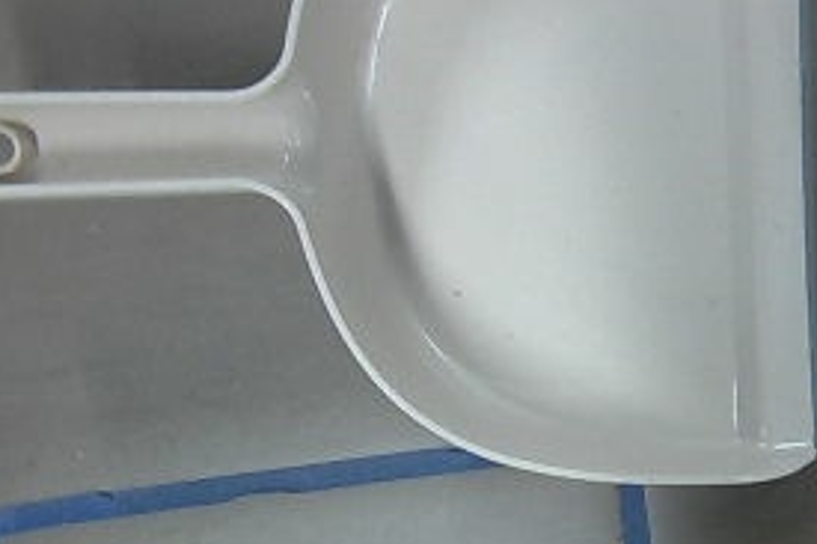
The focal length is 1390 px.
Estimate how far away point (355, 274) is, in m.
0.466
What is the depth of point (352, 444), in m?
0.504
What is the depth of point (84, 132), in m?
0.417
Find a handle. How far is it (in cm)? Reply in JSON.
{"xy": [63, 141], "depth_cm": 41.7}
